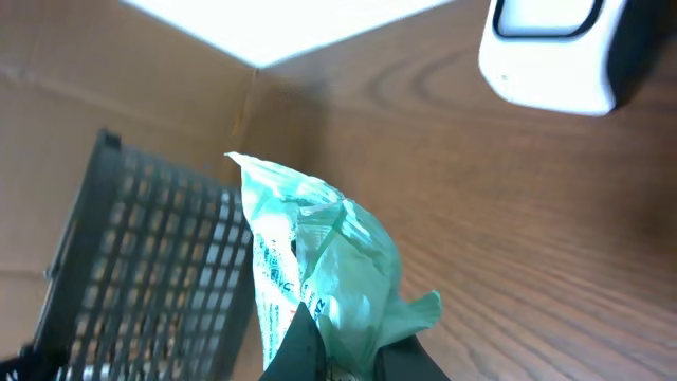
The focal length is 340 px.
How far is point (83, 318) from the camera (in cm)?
42.0
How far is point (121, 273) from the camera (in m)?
0.436
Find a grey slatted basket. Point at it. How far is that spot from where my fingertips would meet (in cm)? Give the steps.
Where the fingertips would meet: at (334, 315), depth ≈ 9.5 cm
Grey slatted basket: at (146, 311), depth ≈ 46.5 cm
Ahead = object depth − fingertip depth = 46.5 − 9.5 = 37.0 cm
Right of the fingertips ≈ -25.7 cm
Down from the fingertips ≈ 13.2 cm
Total distance = √(ahead² + right² + down²) = √(37.0² + (-25.7)² + 13.2²) = 46.9 cm
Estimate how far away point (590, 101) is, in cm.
22.7
